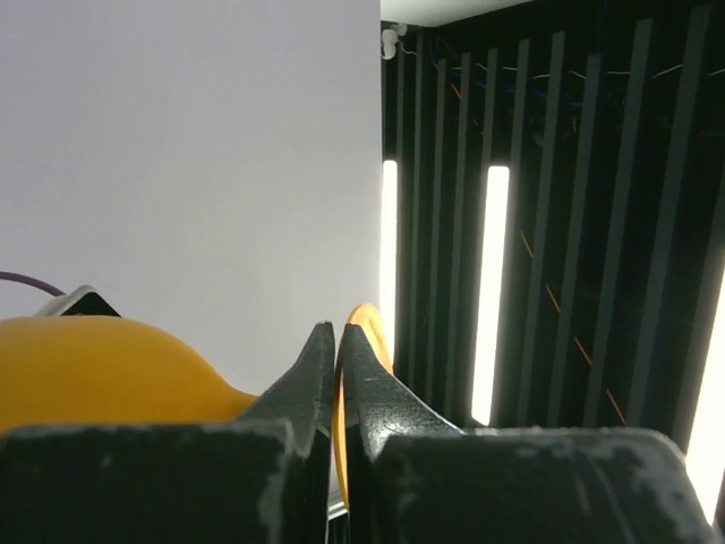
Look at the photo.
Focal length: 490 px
Please identify which of the point at x=559, y=401 and the point at x=241, y=326 is nearest the camera.
A. the point at x=241, y=326
B. the point at x=559, y=401

A.

Tell me the distance between the point at x=683, y=66 and the point at x=622, y=265.
A. 1.27 meters
B. 0.60 meters
C. 0.14 meters
D. 0.29 meters

B.

Is it more than 1 meter from the camera to the point at x=441, y=273?
A. No
B. Yes

B.

